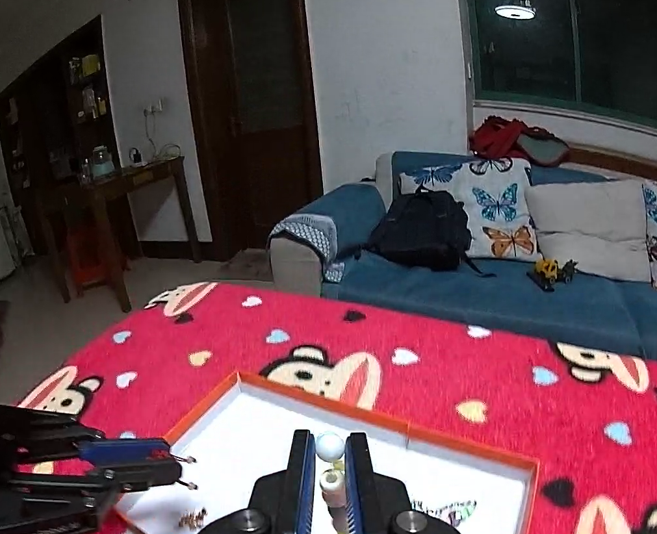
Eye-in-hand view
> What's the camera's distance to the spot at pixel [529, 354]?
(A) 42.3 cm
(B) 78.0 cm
(A)
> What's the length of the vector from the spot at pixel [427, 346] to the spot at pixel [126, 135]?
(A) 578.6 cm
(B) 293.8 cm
(B)
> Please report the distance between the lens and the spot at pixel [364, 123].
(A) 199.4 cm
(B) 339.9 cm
(A)
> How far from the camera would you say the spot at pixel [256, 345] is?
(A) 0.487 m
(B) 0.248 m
(A)
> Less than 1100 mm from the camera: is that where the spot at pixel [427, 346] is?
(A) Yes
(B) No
(A)
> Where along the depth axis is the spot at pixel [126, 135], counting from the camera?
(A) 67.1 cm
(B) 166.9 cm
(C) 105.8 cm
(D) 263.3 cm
(D)
